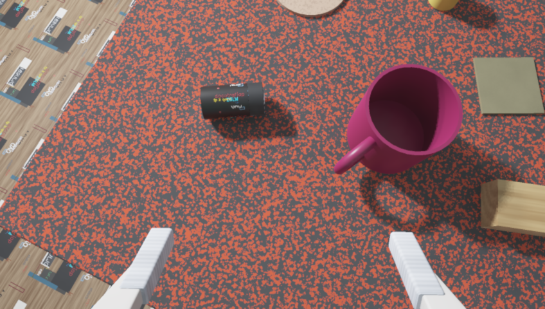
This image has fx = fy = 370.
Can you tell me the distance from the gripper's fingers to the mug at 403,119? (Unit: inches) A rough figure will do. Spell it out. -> Eleven inches
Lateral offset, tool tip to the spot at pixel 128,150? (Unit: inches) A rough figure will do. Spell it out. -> Left: six inches
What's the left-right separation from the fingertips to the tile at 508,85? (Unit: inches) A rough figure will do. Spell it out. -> Right: nine inches
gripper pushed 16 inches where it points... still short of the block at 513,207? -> No
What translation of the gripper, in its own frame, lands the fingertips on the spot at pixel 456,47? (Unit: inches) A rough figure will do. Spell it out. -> Right: eight inches, up: one inch and forward: twelve inches
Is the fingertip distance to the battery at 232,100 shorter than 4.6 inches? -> No
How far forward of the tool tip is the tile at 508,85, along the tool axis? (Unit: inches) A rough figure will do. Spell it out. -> Eleven inches
